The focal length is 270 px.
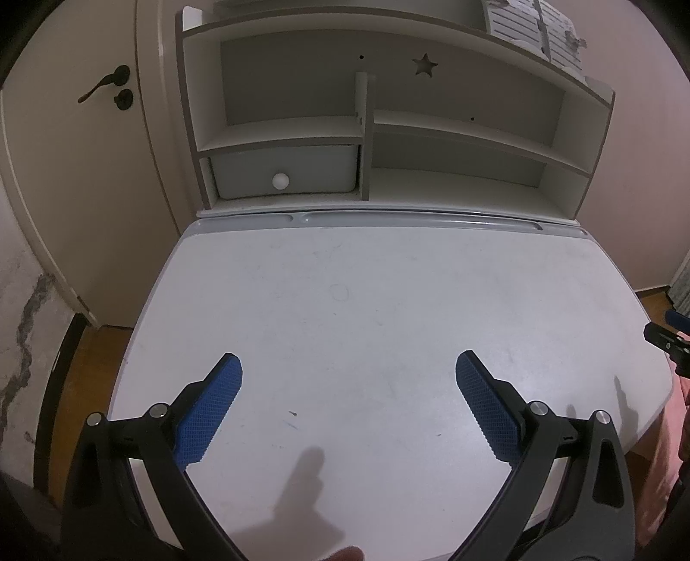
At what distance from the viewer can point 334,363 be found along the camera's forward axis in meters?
0.211

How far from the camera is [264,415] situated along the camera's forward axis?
176 millimetres

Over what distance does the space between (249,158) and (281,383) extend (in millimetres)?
312

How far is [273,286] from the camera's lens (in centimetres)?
26.8

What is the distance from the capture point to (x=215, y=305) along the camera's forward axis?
0.813 feet

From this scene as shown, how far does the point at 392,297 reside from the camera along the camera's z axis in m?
0.262

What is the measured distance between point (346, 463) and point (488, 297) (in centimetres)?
22.2

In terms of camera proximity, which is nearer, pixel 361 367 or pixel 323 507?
pixel 323 507

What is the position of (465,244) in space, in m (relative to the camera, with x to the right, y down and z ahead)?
(0.162, -0.048, 0.328)

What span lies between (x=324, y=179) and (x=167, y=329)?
0.971 feet

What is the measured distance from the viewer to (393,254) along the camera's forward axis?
309 millimetres

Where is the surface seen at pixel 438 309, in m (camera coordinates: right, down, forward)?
(0.093, 0.028, 0.253)

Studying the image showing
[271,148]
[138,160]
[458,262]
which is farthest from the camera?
[138,160]

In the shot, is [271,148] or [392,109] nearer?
[271,148]

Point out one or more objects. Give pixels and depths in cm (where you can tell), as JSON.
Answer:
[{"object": "pale grey tabletop", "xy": [367, 302], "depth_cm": 25.7}, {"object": "cream door", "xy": [78, 151]}, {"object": "small drawer", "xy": [285, 173], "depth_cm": 36.6}, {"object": "star-shaped cutout", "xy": [425, 65], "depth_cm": 34.1}]

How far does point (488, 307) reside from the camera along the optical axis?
25.4 centimetres

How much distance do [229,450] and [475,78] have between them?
641mm

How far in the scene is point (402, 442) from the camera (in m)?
0.164
